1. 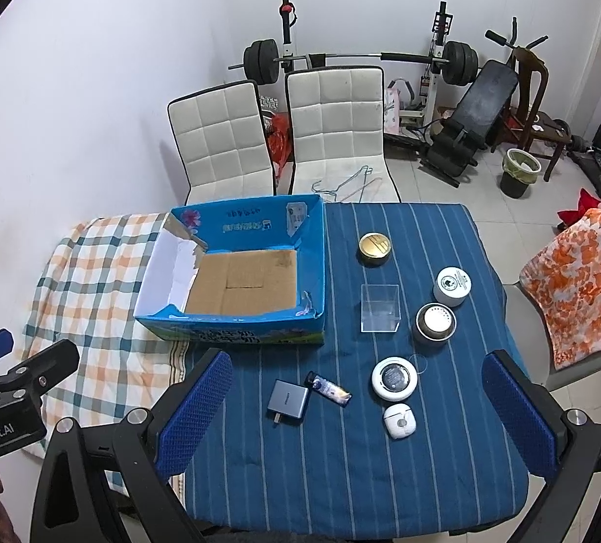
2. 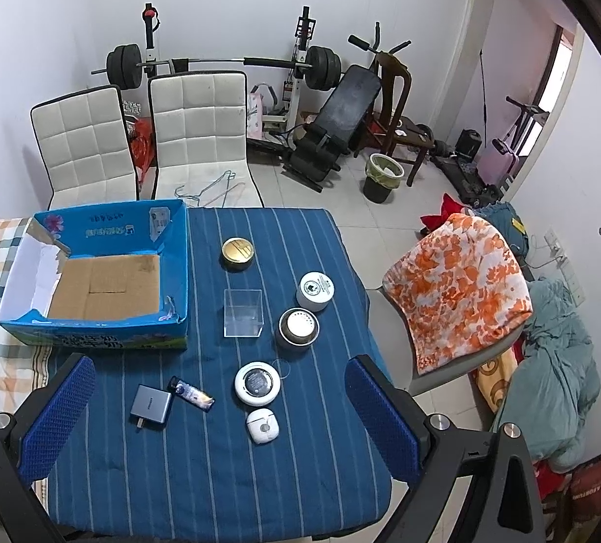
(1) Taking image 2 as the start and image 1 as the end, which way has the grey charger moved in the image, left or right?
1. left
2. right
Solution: 2
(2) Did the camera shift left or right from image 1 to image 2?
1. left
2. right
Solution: 2
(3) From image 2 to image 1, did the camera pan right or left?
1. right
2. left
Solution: 2
